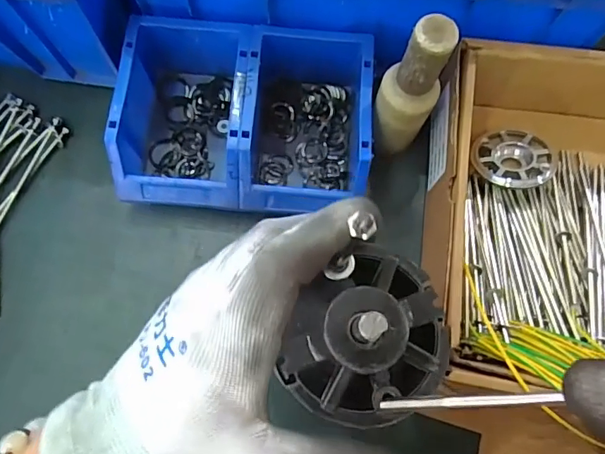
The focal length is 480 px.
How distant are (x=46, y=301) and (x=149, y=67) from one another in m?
0.238

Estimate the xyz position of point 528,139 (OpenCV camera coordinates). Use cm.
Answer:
(20.7, -8.1, 44.0)

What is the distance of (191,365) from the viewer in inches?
6.78

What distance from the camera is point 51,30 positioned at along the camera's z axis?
40.4 centimetres

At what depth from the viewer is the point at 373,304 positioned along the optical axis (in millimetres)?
187

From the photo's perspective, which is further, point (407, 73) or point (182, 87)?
point (182, 87)

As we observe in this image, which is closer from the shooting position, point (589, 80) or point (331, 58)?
point (589, 80)

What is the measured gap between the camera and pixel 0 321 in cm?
41.5

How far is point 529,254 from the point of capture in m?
0.414

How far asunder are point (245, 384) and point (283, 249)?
0.051 meters

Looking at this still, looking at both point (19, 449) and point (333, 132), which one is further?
point (333, 132)

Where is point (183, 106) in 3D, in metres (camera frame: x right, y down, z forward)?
(-0.117, -0.120, 0.474)

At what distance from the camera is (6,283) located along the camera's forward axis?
16.57 inches

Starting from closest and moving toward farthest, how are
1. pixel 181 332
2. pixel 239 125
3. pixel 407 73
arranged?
pixel 181 332, pixel 407 73, pixel 239 125

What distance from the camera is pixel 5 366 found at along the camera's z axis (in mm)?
412

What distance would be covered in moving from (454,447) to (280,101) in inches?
13.70

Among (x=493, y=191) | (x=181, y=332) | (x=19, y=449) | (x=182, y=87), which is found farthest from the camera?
(x=182, y=87)

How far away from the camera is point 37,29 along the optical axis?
1.323 ft

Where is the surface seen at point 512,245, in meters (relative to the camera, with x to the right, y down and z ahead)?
(0.183, 0.016, 0.416)

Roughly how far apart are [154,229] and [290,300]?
0.313 metres

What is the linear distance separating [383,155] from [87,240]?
29.2 centimetres

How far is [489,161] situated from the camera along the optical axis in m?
0.433

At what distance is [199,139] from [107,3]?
0.138 meters
